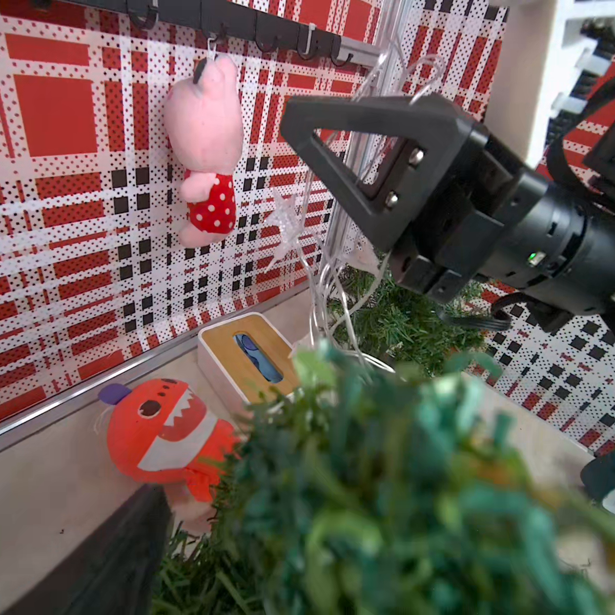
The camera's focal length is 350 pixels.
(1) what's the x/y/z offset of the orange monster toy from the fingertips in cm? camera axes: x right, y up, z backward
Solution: -15.2, -8.7, -28.7
